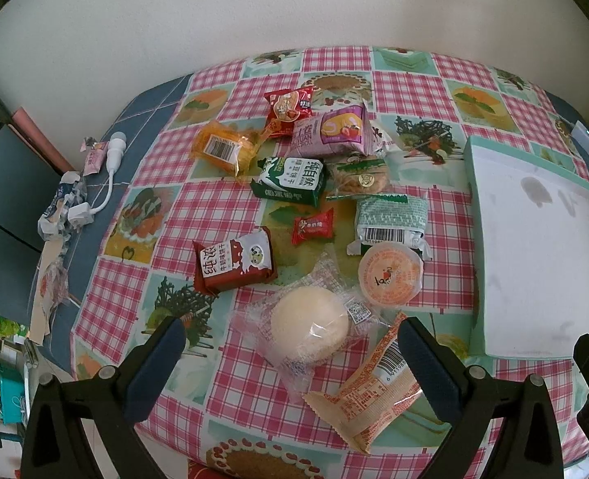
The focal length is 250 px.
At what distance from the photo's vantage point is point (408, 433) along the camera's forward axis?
135mm

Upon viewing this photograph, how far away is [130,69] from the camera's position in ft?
1.607

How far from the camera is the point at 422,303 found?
18.7 centimetres

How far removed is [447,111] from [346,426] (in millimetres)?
387

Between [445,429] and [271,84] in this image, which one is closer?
[445,429]

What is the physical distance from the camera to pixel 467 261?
19.2 centimetres

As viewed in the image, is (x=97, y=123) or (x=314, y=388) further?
(x=97, y=123)

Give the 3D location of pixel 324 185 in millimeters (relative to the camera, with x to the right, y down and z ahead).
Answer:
(31, -56, 254)

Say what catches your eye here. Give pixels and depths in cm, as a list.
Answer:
- purple pack (331, 132): 22.3 cm
- orange packet (373, 391): 13.3 cm
- red biscuit pack (234, 264): 21.1 cm
- small red candy (311, 226): 22.1 cm
- green pack (391, 220): 19.8 cm
- yellow pack (224, 148): 26.2 cm

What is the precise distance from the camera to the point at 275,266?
23.0 centimetres

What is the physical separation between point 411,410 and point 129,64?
0.914m

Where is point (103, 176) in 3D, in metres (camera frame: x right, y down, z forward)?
(-0.390, -0.133, 0.392)

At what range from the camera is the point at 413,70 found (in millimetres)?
324

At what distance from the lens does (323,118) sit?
0.232 m

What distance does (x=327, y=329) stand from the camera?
0.525 ft

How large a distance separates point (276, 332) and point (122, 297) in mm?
217

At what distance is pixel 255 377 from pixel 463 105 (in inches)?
17.46

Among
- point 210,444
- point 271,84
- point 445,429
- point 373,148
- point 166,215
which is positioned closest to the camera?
point 445,429
